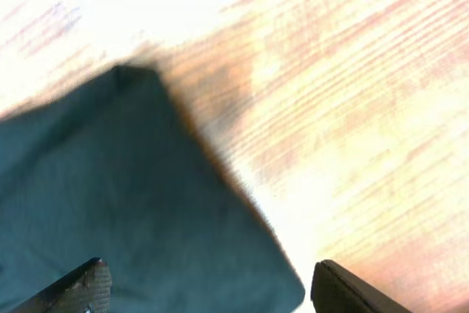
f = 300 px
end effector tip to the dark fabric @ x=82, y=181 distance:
114mm.
